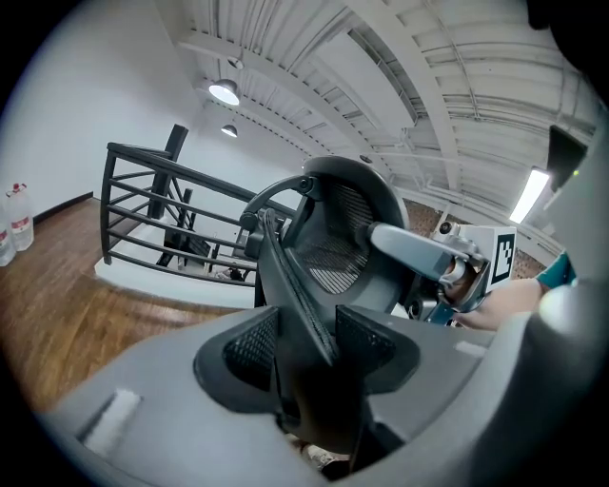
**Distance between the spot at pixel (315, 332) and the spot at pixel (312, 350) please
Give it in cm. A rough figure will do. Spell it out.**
one centimetre

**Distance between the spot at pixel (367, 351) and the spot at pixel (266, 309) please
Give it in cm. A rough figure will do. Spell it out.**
seven centimetres

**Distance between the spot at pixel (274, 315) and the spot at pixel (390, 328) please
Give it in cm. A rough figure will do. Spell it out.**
seven centimetres

